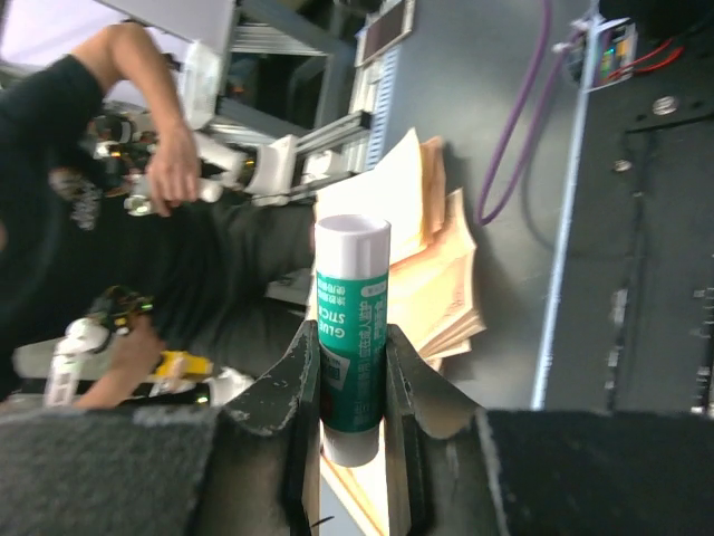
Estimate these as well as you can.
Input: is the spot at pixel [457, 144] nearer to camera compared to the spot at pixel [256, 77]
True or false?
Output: true
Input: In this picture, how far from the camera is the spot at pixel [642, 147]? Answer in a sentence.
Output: The photo places the spot at pixel [642, 147] at a depth of 368 mm.
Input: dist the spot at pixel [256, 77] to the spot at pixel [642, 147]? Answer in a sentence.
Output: Taking depth into account, the spot at pixel [256, 77] and the spot at pixel [642, 147] are 2618 mm apart.
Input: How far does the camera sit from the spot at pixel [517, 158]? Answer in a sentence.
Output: In this image, the depth of the spot at pixel [517, 158] is roughly 478 mm.
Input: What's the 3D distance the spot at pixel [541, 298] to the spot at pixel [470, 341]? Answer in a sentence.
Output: The distance separating the spot at pixel [541, 298] and the spot at pixel [470, 341] is roughly 97 mm.
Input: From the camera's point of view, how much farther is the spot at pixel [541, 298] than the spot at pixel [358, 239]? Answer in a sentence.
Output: Relative to the spot at pixel [358, 239], the spot at pixel [541, 298] is further back by 320 mm.
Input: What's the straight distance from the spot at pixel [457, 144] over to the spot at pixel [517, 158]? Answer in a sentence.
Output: The 3D distance between the spot at pixel [457, 144] and the spot at pixel [517, 158] comes to 102 mm.
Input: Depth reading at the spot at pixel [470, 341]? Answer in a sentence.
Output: The estimated depth of the spot at pixel [470, 341] from the camera is 487 mm.
